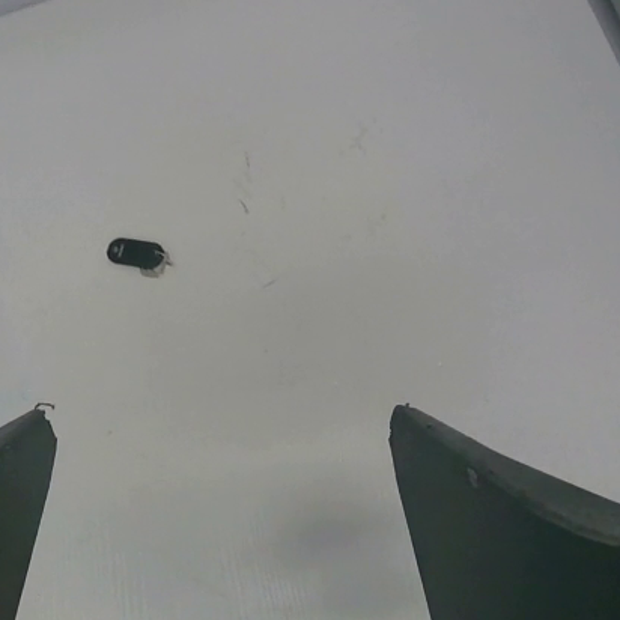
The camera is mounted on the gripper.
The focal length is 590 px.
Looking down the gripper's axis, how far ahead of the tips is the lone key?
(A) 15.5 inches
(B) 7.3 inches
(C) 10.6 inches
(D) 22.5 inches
C
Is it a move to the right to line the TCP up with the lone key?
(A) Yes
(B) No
B
